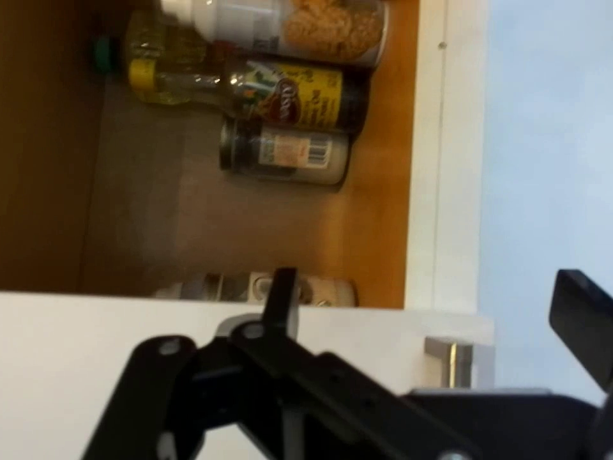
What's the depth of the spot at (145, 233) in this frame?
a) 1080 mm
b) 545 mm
b)
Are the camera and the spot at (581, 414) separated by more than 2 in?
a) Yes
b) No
a)
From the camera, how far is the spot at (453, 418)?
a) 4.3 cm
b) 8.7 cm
b)
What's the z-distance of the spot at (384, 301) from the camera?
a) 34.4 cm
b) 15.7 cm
a)
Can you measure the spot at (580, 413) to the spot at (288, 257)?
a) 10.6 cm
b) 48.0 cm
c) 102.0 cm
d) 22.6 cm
b)
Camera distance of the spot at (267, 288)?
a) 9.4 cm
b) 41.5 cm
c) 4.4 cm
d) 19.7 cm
b)
